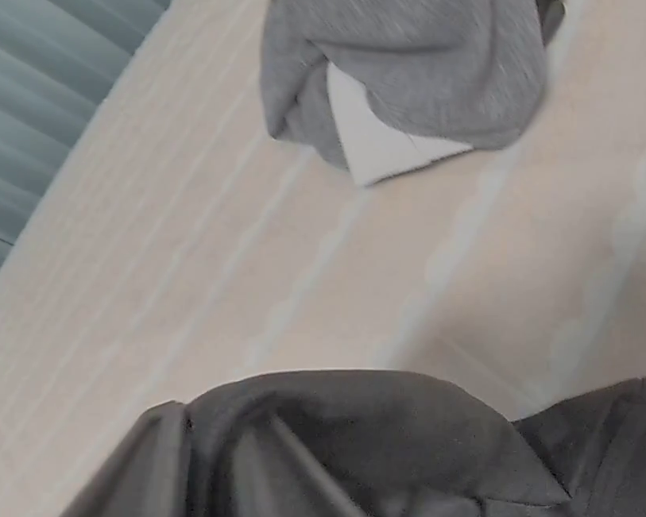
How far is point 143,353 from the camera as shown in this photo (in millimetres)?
358

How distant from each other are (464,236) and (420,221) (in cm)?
2.9

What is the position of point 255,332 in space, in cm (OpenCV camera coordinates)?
(-4.6, 5.3, 29.0)

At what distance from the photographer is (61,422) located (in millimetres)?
398

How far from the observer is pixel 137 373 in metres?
0.351

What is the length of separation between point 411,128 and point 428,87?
2.6 cm

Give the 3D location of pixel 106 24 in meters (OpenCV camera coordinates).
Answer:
(-0.638, -0.726, 1.014)

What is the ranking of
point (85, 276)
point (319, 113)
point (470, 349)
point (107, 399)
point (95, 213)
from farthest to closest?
point (95, 213)
point (85, 276)
point (107, 399)
point (319, 113)
point (470, 349)

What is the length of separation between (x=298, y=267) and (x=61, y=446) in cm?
34.3

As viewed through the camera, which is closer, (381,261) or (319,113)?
(381,261)

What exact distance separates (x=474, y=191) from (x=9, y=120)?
1324 millimetres

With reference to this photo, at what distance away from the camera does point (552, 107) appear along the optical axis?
21.9cm

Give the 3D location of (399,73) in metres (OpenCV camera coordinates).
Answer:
(0.045, -0.097, 0.212)

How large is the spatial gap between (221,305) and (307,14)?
0.223m

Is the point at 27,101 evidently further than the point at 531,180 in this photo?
Yes

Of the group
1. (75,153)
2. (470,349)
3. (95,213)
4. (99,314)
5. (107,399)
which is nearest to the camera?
(470,349)

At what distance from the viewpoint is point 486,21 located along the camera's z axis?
18.3 cm

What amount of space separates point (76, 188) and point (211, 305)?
1.885ft

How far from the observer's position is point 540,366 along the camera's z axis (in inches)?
7.26

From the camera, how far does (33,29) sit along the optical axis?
0.884 m

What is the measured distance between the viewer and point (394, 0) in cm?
20.3

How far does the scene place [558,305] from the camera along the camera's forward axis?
0.619 feet

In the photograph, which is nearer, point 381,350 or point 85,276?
point 381,350
